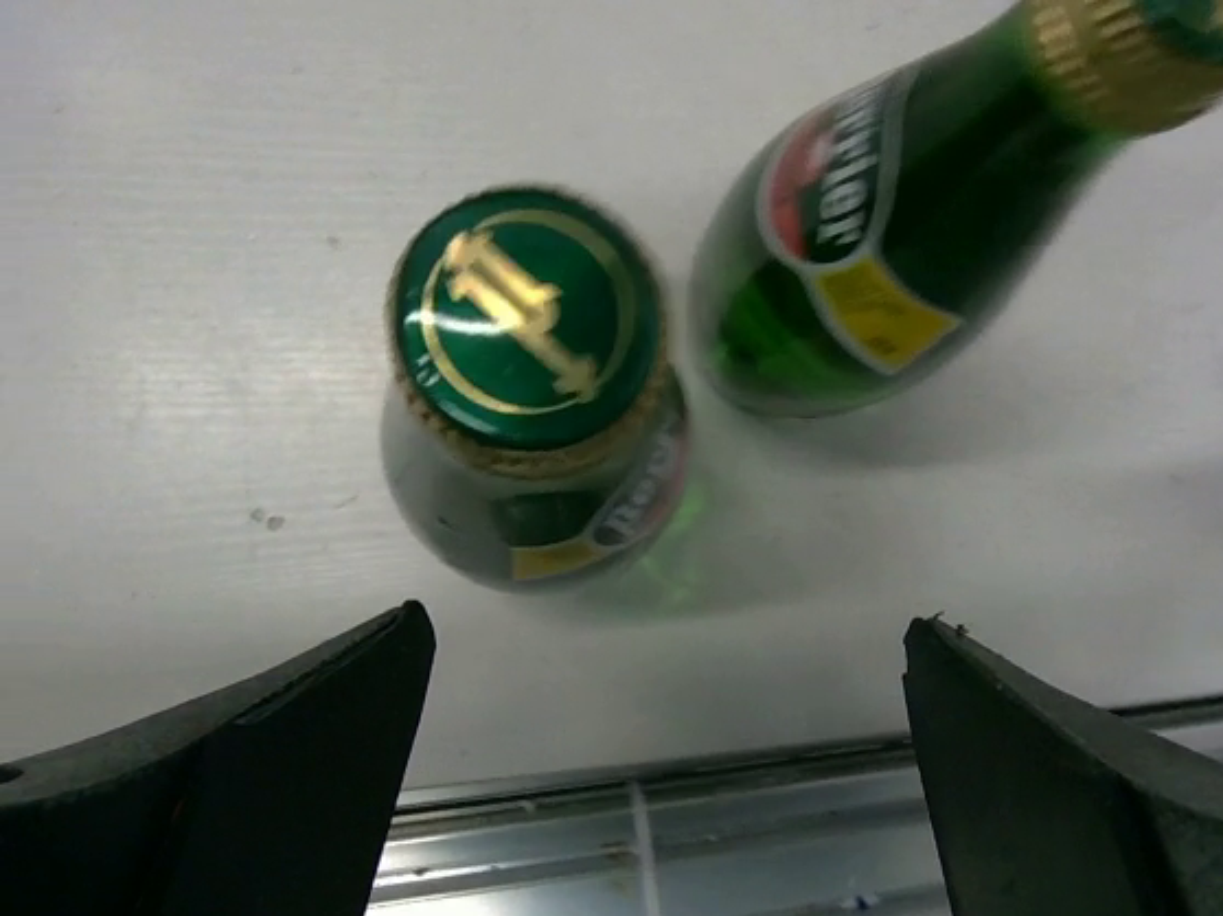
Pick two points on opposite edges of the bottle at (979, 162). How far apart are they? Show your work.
Real size ≈ 3.8 cm
Edge pixels: (893, 72), (1049, 235)
Size in the image = sqrt((1049 - 893)^2 + (235 - 72)^2) = 226 px
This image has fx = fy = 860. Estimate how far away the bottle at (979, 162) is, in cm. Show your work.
Distance = focal length * real size / size in the image = 860 * 3.8 / 226 = 14.5 cm
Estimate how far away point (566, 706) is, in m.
0.264
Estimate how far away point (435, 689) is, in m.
0.257
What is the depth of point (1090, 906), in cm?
7.9
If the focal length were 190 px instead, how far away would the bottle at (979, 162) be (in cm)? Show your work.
Distance = focal length * real size / size in the image = 190 * 3.8 / 226 = 3.2 cm
